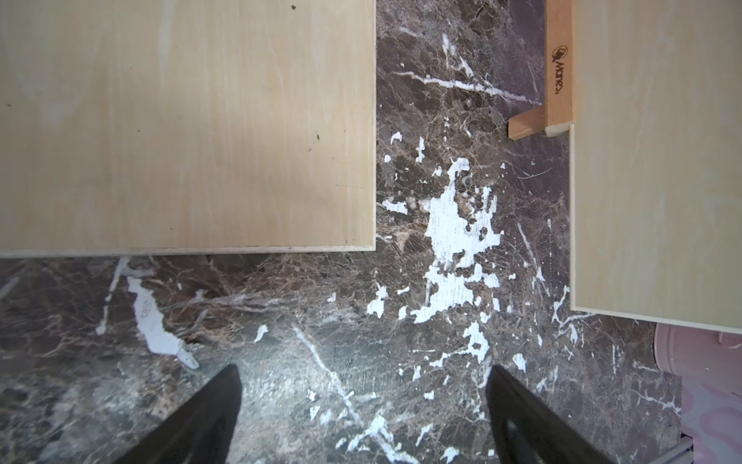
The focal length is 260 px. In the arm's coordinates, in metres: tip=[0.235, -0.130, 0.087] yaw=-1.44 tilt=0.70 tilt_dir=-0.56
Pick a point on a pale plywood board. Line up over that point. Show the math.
Pale plywood board: pixel (168, 107)
Where the gripper would land: (303, 322)
Offset right in the picture: about -0.072 m
Offset up in the picture: about 0.111 m
Picture right, in the arm's axes = (cos(yaw), sin(yaw)) = (cos(-1.44), sin(-1.44)) = (0.130, -0.991)
Picture up, in the arm's axes = (-sin(yaw), cos(yaw)) = (0.991, 0.130)
Move = offset right * picture right + offset up * picture up = -0.072 * (0.130, -0.991) + 0.111 * (0.991, 0.130) = (0.101, 0.086) m
New position = tip + move = (0.235, -0.130) + (0.101, 0.086) = (0.336, -0.044) m
Distance to move = sqrt(0.101^2 + 0.086^2) = 0.133 m
Lined up to begin with (within 0.02 m)? 0.133 >= 0.02, so no
